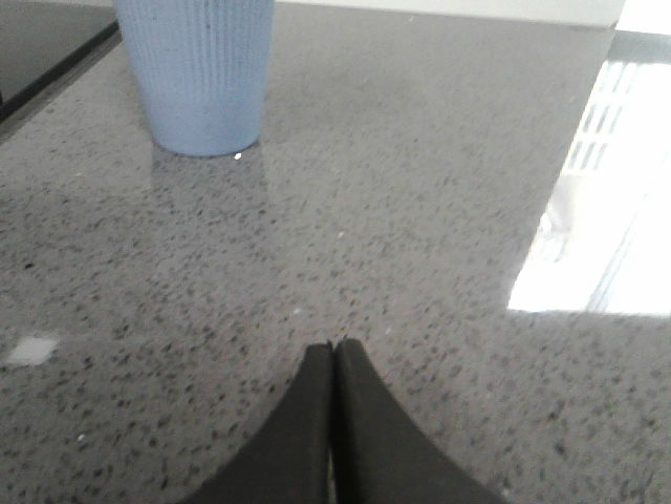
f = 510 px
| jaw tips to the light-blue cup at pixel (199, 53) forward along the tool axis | 13.7 cm |
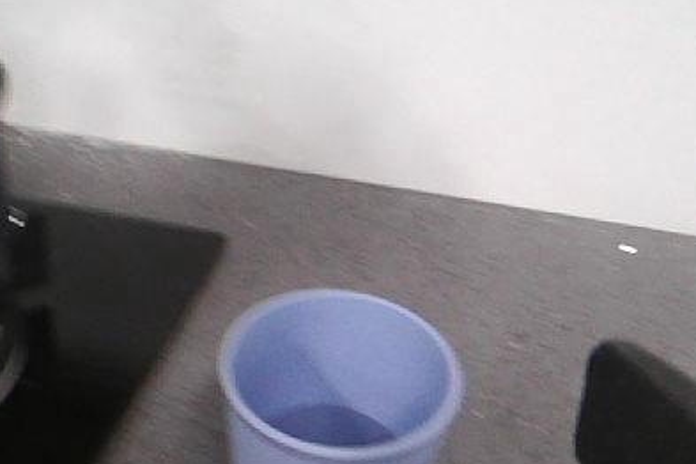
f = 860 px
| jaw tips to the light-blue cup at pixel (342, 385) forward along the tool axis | 19.5 cm |
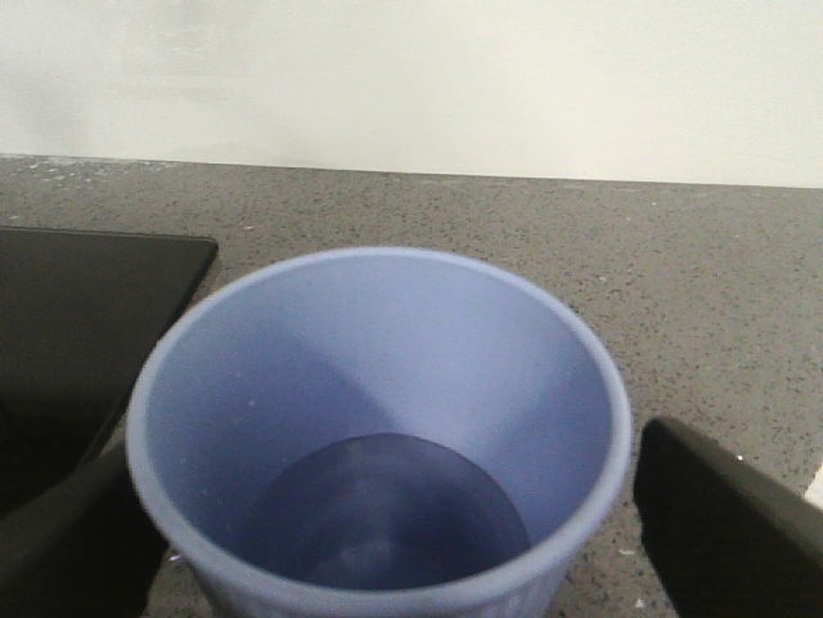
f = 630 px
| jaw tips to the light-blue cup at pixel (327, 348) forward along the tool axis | 3.1 cm |
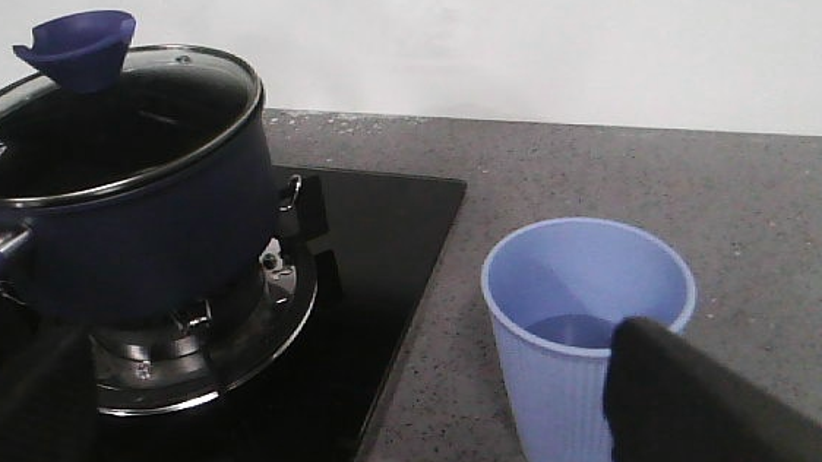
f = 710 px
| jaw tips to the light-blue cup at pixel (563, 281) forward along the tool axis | 19.4 cm |
